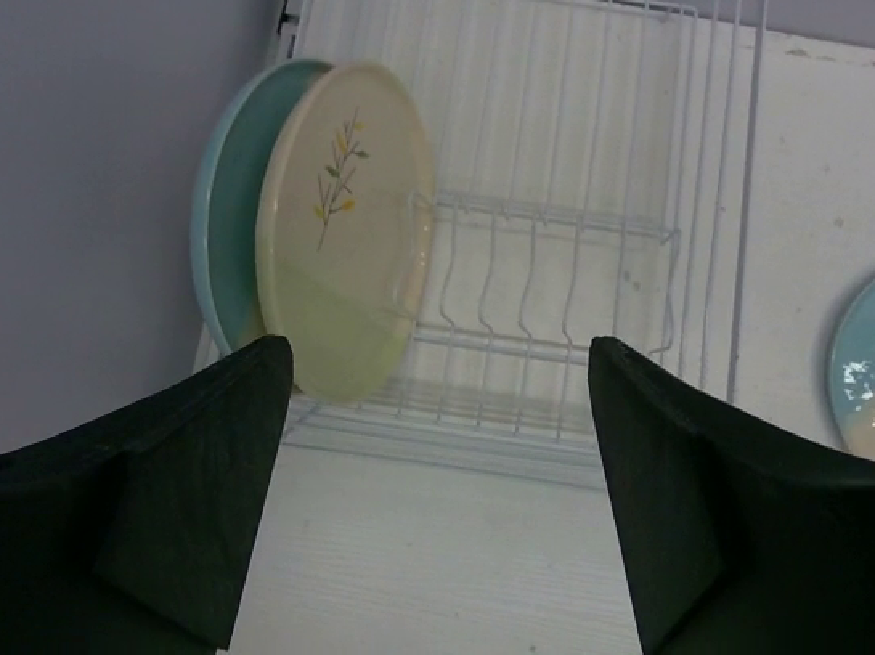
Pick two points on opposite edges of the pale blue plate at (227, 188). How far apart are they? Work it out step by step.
Real size: about 14.7 cm
Edge pixels: (210, 332), (277, 66)
Size in pixels = sqrt((277 - 210)^2 + (332 - 66)^2) = 274 px
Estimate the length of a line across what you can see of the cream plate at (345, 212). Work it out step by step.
Real size: about 19.2 cm
Edge pixels: (334, 398), (354, 65)
Size in pixels = sqrt((354 - 334)^2 + (398 - 65)^2) = 334 px
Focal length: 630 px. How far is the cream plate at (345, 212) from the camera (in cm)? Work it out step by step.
Distance = focal length * real size / size in pixels = 630 * 19.2 / 334 = 36.2 cm
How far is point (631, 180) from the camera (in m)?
0.513
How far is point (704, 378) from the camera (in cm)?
49.0
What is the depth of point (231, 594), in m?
0.113
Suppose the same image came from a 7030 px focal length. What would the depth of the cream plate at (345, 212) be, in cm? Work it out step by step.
Distance = focal length * real size / size in pixels = 7030 * 19.2 / 334 = 404.1 cm
